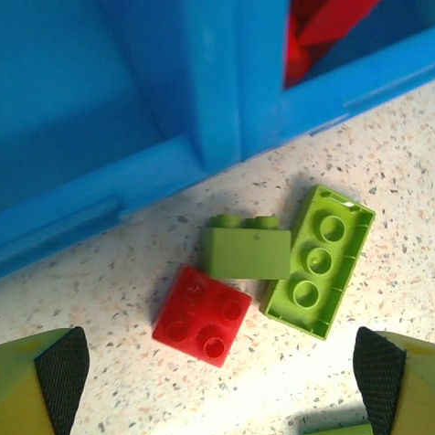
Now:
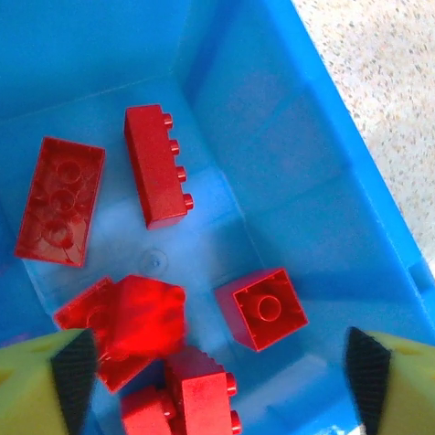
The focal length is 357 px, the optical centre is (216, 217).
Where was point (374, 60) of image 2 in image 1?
out of view
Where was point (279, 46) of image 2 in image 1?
out of view
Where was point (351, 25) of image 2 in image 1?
out of view
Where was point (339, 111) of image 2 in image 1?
out of view
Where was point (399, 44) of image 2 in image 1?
out of view
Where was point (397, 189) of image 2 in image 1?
out of view
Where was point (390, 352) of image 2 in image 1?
on the gripper
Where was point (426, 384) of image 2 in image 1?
on the gripper
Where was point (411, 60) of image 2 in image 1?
out of view
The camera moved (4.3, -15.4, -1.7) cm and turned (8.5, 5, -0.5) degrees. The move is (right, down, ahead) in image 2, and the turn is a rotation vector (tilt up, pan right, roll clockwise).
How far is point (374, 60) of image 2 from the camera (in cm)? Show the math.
Same point in image 1: out of view, so can't triangulate
Estimated depth ~ 28.9 cm
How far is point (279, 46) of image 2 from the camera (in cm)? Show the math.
Same point in image 1: out of view, so can't triangulate
Estimated depth ~ 13.7 cm
